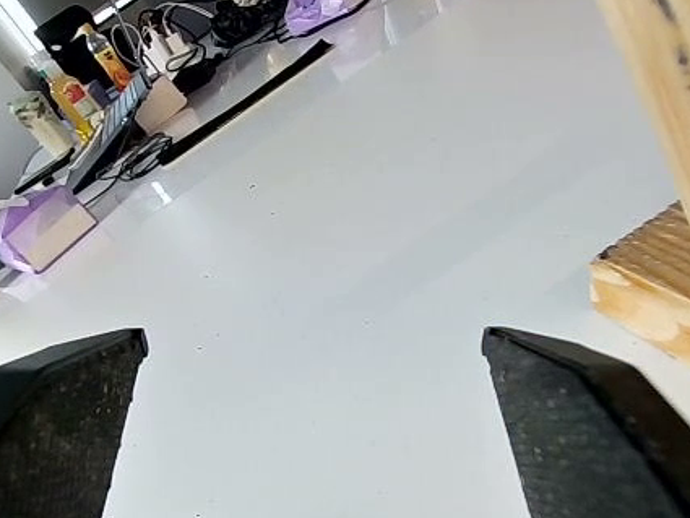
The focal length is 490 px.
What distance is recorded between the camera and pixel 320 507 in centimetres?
17.8

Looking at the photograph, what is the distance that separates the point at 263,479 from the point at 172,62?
106.5 cm

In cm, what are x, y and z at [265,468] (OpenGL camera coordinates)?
(-3.4, -9.1, -20.3)

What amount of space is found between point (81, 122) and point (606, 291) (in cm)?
108.1

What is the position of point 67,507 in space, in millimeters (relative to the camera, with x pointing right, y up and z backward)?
(-40, -35, -64)

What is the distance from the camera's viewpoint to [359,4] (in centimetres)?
83.6

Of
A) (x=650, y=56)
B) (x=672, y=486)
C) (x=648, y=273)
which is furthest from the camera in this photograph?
(x=648, y=273)

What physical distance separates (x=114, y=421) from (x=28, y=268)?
620 mm

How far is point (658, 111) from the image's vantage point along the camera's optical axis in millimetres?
128

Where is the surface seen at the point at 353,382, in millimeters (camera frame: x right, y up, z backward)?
(4, -57, -222)

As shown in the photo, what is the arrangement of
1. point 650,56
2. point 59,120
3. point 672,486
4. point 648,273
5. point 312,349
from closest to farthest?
point 672,486 < point 650,56 < point 648,273 < point 312,349 < point 59,120

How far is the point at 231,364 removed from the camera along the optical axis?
0.27m

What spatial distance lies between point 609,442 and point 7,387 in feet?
0.25

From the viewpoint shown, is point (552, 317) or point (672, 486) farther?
point (552, 317)

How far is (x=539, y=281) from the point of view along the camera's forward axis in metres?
0.22

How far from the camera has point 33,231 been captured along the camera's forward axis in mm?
566

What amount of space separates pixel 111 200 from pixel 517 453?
0.74 meters

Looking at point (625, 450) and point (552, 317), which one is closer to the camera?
point (625, 450)

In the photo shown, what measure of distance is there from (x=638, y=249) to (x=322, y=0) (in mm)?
734

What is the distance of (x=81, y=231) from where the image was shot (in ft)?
2.04

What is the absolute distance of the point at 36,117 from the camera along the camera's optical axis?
1.06m

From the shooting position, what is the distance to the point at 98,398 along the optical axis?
0.250ft
